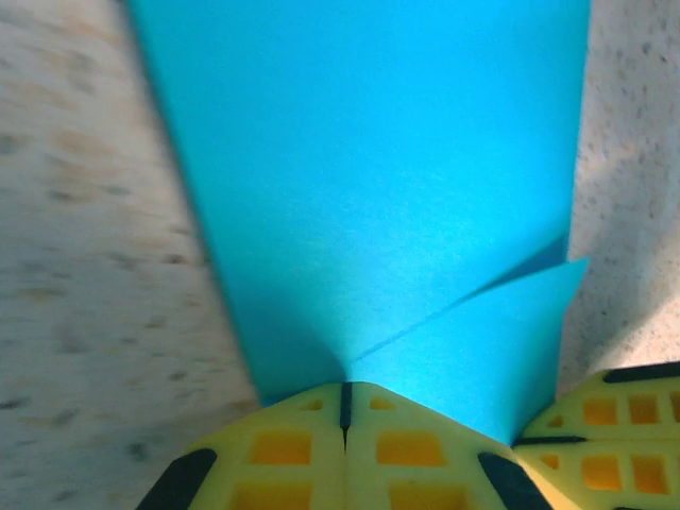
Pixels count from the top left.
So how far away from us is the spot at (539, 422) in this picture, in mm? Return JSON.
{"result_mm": 141}

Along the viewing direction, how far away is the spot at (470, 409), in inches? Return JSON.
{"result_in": 4.8}

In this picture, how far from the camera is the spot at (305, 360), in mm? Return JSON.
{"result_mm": 86}

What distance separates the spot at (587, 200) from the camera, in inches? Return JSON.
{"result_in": 5.0}

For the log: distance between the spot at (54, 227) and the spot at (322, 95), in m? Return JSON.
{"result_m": 0.047}

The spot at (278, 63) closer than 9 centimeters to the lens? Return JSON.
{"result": true}

